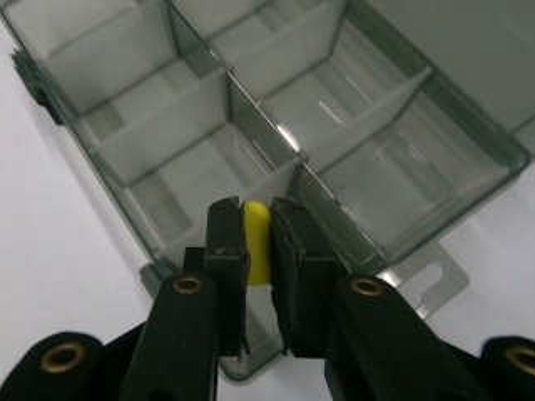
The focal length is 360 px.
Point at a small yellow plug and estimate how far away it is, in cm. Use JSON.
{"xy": [256, 243], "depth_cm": 9.4}
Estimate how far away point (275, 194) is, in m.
0.15
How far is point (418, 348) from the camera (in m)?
0.05
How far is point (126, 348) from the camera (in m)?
0.06
